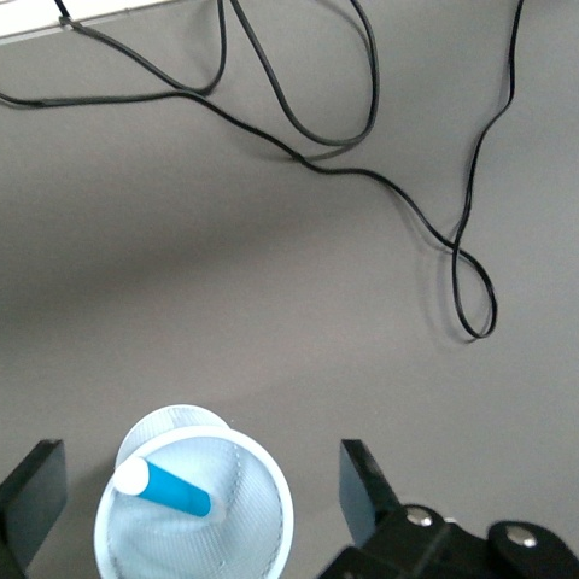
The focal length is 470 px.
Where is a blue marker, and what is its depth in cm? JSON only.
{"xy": [141, 479], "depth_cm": 18.9}
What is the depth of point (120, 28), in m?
0.336
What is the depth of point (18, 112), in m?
0.313
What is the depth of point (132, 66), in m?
0.334
